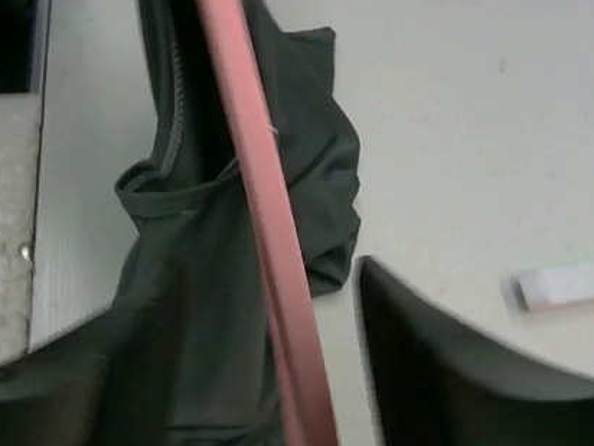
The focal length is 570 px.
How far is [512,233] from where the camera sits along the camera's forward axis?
0.50m

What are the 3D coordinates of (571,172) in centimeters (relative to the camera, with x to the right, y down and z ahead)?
(26.4, -4.9, 55.0)

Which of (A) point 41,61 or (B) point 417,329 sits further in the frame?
(A) point 41,61

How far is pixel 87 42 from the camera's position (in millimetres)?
512

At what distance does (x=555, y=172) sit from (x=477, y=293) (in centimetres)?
16.6

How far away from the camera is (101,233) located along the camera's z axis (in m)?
0.43

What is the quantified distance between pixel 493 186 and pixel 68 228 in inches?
14.51

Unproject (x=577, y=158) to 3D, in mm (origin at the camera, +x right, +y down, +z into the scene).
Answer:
(276, -64, 561)

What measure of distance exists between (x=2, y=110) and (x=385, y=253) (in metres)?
0.34

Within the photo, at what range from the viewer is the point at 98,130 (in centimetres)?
47.0

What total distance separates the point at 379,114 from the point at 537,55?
0.22 metres

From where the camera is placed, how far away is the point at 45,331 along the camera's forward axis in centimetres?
38.6

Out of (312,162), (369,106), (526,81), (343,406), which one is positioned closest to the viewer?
(343,406)

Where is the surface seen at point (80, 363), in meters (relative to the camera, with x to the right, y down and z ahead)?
(-0.032, 0.021, 0.083)

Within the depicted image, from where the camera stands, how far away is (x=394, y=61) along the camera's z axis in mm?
576

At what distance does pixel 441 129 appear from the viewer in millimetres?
545

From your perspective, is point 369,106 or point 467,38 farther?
point 467,38

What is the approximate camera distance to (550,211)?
0.52m

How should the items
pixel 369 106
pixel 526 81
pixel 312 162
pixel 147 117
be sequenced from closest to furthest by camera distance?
pixel 312 162, pixel 147 117, pixel 369 106, pixel 526 81

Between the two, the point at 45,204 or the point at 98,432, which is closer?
the point at 98,432

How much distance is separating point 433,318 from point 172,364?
0.208 feet

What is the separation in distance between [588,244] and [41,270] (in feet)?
1.50

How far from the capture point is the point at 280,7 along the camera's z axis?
583mm
